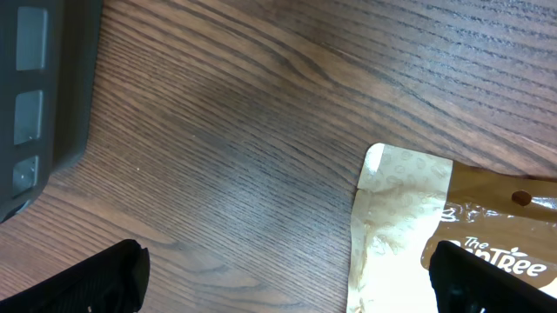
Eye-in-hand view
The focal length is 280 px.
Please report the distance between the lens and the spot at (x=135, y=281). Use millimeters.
88 mm or so.
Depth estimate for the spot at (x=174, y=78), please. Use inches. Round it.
6 in from the camera.
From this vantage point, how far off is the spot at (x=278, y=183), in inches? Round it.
Its depth is about 7 in.
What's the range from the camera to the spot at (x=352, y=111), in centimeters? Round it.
15 cm.
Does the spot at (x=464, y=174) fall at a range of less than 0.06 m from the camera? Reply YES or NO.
NO
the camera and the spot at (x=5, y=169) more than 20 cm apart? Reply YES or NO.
NO
